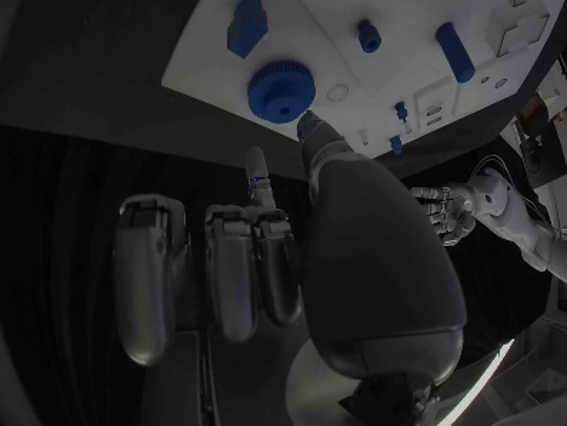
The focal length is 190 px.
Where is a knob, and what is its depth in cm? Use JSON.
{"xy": [282, 92], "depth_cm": 14.7}
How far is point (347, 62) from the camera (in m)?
0.14
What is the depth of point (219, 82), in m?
0.14
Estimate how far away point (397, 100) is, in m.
0.22
